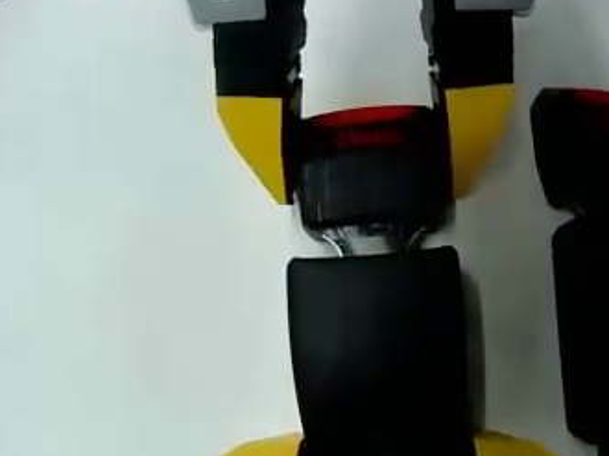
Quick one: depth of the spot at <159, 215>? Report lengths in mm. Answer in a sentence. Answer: It's roughly 169 millimetres from the lens.
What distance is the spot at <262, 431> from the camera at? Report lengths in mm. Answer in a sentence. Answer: I'd estimate 130 millimetres.
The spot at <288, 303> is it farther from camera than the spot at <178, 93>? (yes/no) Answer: no
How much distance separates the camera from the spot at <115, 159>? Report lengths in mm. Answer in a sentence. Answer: It's about 189 millimetres away.
